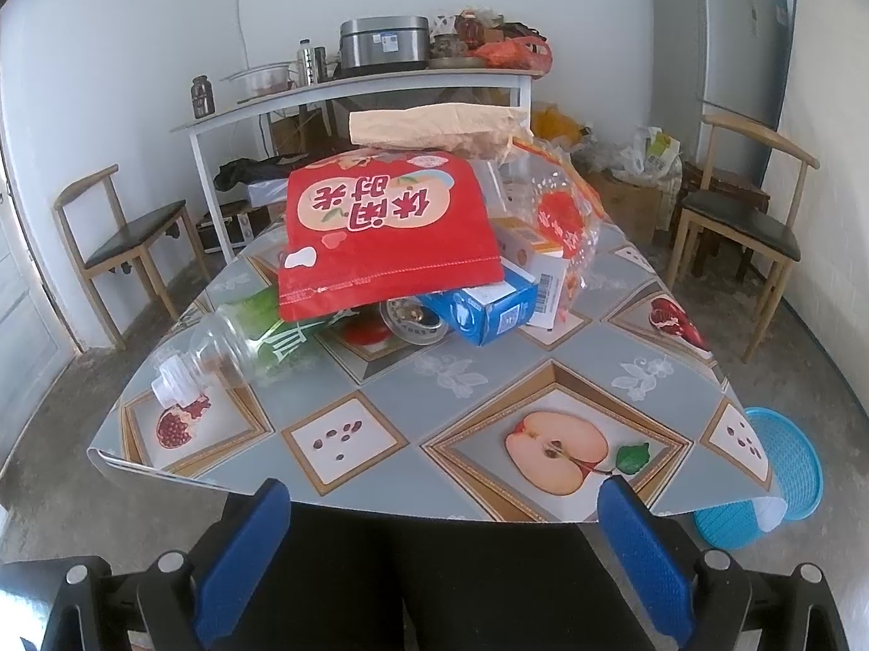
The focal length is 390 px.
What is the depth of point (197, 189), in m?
1.59
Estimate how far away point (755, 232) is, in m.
0.78
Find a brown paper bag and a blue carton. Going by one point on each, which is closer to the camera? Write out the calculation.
Brown paper bag: at (437, 127), depth ≈ 26.9 cm
Blue carton: at (487, 309), depth ≈ 21.2 cm
Depths: 21.2 < 26.9
Closer: blue carton
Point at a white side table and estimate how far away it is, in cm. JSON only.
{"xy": [393, 83], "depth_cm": 84.0}
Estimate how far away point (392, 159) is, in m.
0.26
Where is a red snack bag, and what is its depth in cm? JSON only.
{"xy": [380, 233], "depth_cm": 22.7}
